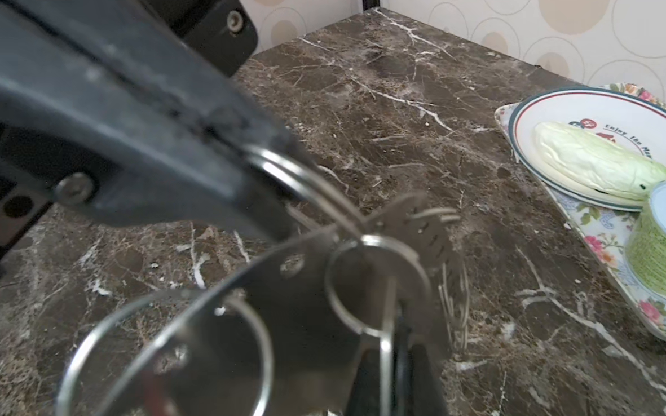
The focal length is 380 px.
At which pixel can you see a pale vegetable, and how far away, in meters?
[600, 165], 0.317 meters

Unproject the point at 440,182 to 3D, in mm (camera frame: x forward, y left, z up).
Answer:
(404, -121, 27)

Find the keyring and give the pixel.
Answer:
(270, 370)

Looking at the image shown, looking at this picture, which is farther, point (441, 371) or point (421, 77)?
point (421, 77)

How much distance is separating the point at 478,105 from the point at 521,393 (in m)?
0.339

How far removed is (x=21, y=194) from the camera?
0.113 meters

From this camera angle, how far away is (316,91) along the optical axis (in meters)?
0.567

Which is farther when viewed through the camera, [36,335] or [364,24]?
[364,24]

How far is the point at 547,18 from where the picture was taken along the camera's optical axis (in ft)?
1.668

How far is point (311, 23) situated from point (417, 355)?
78.8 centimetres

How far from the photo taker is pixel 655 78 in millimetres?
427

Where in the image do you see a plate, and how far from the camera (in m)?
[612,113], 0.402 m

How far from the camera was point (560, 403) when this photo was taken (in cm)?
25.3

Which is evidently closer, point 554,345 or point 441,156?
point 554,345

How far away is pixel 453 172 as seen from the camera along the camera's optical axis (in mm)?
408

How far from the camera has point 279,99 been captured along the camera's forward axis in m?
0.565

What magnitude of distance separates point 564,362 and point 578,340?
0.071 ft

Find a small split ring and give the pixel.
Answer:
(376, 282)

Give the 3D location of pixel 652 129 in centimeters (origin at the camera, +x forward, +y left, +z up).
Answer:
(37.2, -36.6, 8.2)

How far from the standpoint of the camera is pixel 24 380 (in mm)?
349

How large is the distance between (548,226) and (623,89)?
25.8 cm
